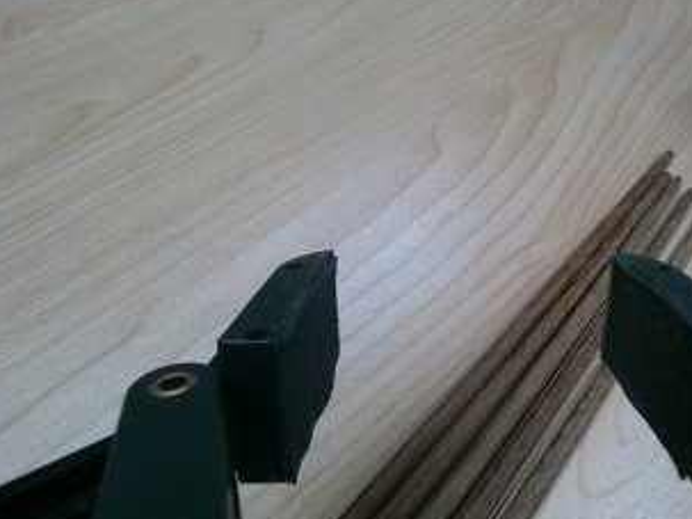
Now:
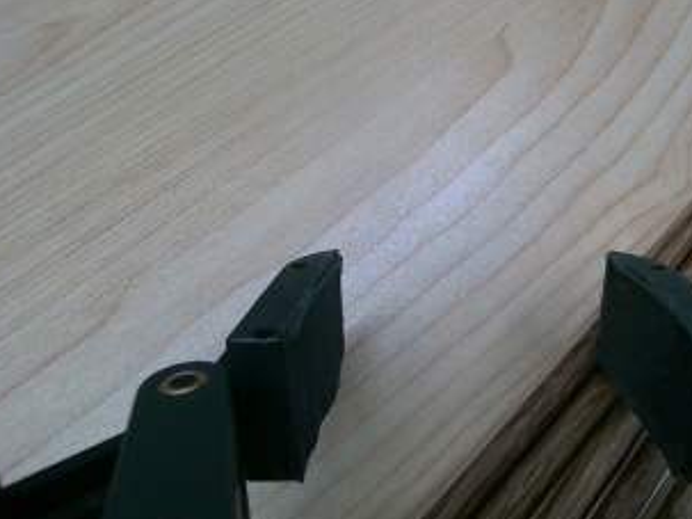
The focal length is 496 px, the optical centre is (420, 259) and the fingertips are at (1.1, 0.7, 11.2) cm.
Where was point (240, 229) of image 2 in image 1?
[236, 270]
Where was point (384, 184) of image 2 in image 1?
[346, 239]
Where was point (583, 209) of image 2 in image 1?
[489, 260]
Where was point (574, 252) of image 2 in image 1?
[481, 291]
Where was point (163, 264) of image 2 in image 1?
[175, 294]
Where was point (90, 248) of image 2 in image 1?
[116, 281]
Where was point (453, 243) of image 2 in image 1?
[396, 283]
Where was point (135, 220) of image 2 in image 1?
[152, 261]
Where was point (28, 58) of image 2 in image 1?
[58, 132]
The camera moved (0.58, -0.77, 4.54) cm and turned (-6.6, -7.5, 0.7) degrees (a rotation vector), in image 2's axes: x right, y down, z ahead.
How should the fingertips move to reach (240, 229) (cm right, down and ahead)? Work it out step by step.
In image 1: (236, 270)
Lens distortion: small
Without the rotation = (236, 270) rotated by (6.6, 7.5, -0.7) degrees = (306, 215)
Parallax in x = 306 - 240 = 66 px
Pixels from centre = 306 - 420 = -114 px
Depth = (focal length * move right - pixels from centre * move ahead) / parallax = (496 * 0.58 - (-114) * 4.54) / 66 = (287.68 - (-517.56)) / 66 = 805.24 / 66 = 12.2 cm
Right of the camera = (x - centre x) * depth / focal length = (240 - 420) * 12.2 / 496 = -4.4 cm
Down from the camera = (y - centre y) * depth / focal length = (229 - 259) * 12.2 / 496 = -0.7 cm
Offset = (right, down, depth) - fingertips = (-4.4, -0.7, 12.2) - (1.1, 0.7, 11.2) = (-5.5, -1.4, 1.0) cm
Would closing now pinch that exact spot? no
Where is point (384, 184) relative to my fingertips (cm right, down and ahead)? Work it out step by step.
In image 1: (346, 239)
Lens distortion: small
Without the rotation = (346, 239) rotated by (6.6, 7.5, -0.7) degrees = (410, 182)
Parallax in x = 410 - 384 = 26 px
Pixels from centre = 410 - 420 = -10 px
Depth = (focal length * move right - pixels from centre * move ahead) / parallax = (496 * 0.58 - (-10) * 4.54) / 26 = (287.68 - (-45.4)) / 26 = 333.08 / 26 = 12.8 cm
Right of the camera = (x - centre x) * depth / focal length = (384 - 420) * 12.8 / 496 = -0.9 cm
Down from the camera = (y - centre y) * depth / focal length = (184 - 259) * 12.8 / 496 = -1.9 cm
Offset = (right, down, depth) - fingertips = (-0.9, -1.9, 12.8) - (1.1, 0.7, 11.2) = (-2.0, -2.6, 1.6) cm
Would closing now pinch that exact spot? no
